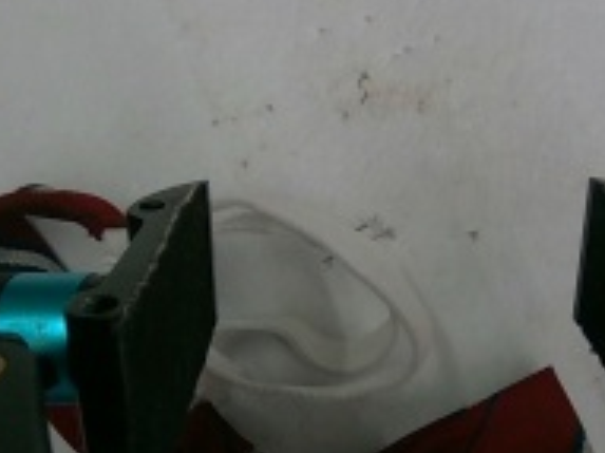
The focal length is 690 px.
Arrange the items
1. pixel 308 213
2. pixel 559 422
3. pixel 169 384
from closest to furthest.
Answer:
pixel 169 384 < pixel 559 422 < pixel 308 213

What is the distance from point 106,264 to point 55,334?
6.2 cm

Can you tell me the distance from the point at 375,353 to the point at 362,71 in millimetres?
62

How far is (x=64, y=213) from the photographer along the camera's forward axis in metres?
0.135

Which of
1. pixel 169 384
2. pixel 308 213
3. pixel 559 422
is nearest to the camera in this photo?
pixel 169 384

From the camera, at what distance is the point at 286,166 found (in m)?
0.149

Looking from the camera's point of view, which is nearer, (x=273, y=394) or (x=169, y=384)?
(x=169, y=384)

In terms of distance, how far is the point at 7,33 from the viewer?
16.0 cm

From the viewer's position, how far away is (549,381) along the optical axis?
126 millimetres

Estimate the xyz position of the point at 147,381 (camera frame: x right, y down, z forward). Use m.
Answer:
(-0.016, 0.017, 0.075)

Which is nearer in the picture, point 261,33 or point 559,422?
point 559,422

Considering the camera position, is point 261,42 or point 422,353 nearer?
point 422,353

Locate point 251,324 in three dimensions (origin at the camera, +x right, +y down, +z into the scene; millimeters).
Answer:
(-10, 20, 139)

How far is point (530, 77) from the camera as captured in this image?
15.2 centimetres

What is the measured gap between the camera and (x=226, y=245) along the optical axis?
0.478 ft

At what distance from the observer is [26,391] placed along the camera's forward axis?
0.064 meters

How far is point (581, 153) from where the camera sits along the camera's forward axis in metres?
0.146

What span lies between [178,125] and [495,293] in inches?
3.02

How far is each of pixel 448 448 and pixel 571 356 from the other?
33 mm

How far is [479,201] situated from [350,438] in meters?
0.055

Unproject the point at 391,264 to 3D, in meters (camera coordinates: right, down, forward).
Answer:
(0.018, 0.008, 0.141)

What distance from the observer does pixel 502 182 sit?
0.477 ft

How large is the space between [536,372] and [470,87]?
6.3 centimetres
